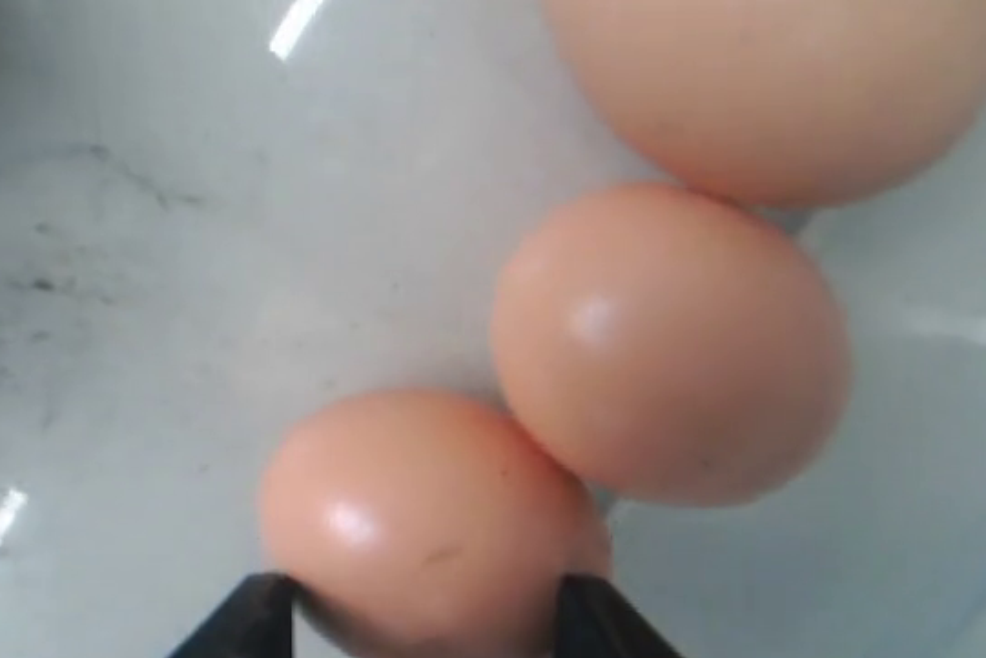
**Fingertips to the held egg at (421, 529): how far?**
1.7 cm

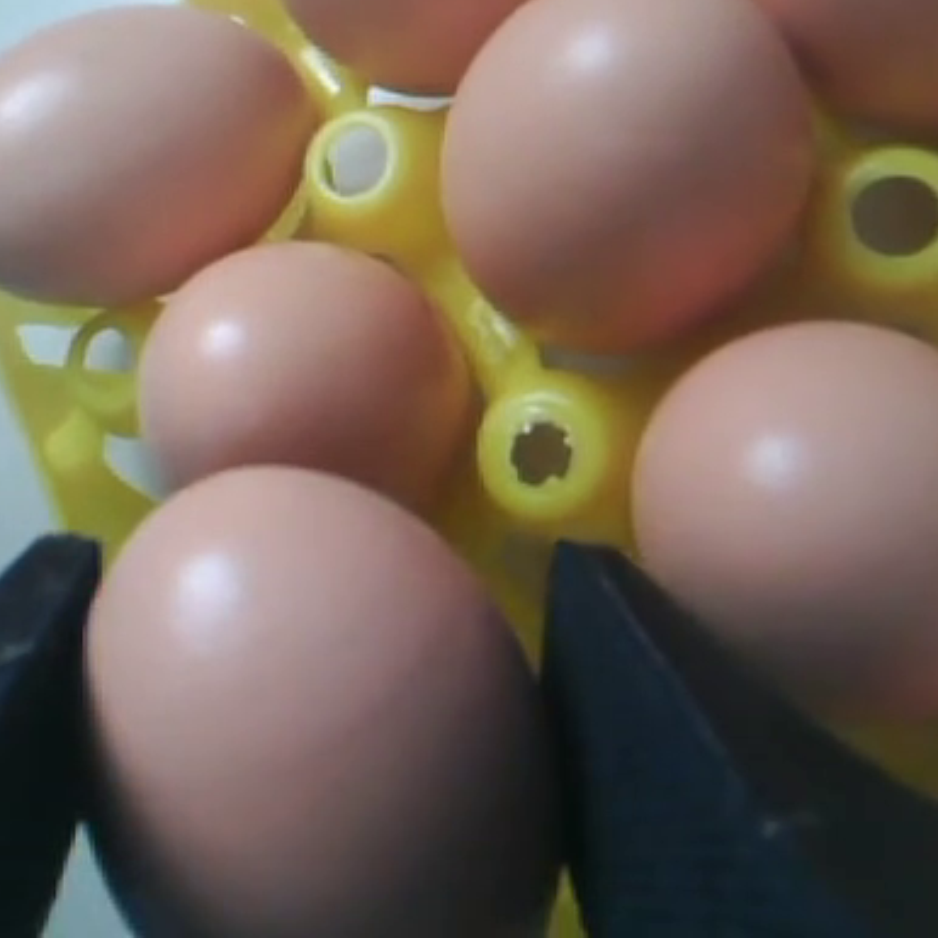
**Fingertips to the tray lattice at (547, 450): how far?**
4.0 cm

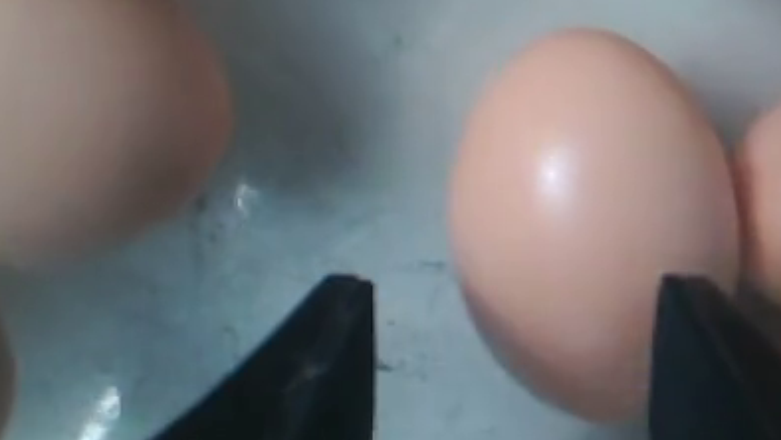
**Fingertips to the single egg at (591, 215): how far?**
1.8 cm

